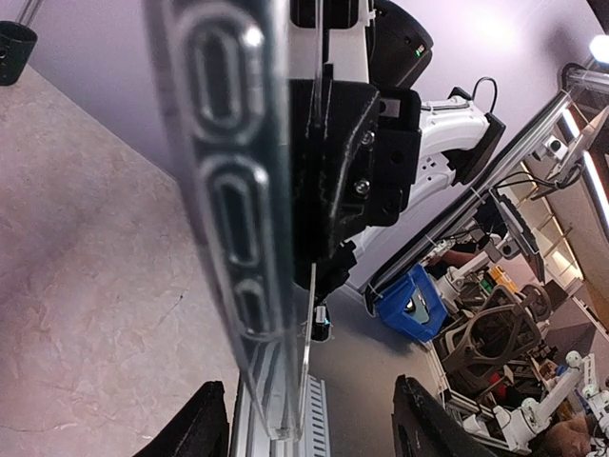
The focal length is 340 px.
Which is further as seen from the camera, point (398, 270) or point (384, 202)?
point (398, 270)

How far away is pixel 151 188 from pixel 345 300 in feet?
1.448

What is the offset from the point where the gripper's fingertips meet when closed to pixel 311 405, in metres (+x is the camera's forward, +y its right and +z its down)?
(0.299, 0.007, 0.175)

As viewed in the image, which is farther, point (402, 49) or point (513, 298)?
point (513, 298)

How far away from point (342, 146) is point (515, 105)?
0.693 m

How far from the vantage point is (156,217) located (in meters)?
0.457

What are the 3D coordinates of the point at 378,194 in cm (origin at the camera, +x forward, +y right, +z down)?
(15.4, 3.4, -1.6)

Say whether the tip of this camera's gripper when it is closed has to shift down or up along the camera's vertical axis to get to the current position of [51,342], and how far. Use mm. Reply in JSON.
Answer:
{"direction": "down", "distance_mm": 47}

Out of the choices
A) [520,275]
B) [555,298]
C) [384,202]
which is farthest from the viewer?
[520,275]

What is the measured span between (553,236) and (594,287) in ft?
3.424

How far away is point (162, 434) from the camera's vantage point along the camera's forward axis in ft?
0.206

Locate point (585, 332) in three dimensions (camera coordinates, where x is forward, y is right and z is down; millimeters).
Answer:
(2487, 2872, 1060)

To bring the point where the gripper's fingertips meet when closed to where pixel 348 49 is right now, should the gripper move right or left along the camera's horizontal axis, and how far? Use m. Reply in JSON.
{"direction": "right", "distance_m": 0.018}

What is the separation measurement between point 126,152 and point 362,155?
0.514 m

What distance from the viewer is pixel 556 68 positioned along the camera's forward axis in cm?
54.1

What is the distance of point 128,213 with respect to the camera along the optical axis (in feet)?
1.369

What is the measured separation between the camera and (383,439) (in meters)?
0.431

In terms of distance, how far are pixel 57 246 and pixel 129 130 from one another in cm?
38.4

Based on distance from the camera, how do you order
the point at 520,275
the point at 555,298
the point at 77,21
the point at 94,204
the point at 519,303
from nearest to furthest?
1. the point at 94,204
2. the point at 77,21
3. the point at 519,303
4. the point at 555,298
5. the point at 520,275

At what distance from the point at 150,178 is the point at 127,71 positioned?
24.0 centimetres

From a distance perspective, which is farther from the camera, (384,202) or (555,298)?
(555,298)

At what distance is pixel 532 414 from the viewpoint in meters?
0.669

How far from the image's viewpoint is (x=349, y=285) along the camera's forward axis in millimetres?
769

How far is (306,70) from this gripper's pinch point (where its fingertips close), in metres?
0.122

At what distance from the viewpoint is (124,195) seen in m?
0.436

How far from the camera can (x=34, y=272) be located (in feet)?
0.821

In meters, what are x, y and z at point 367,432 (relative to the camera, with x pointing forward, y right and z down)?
(0.420, 0.090, 0.294)
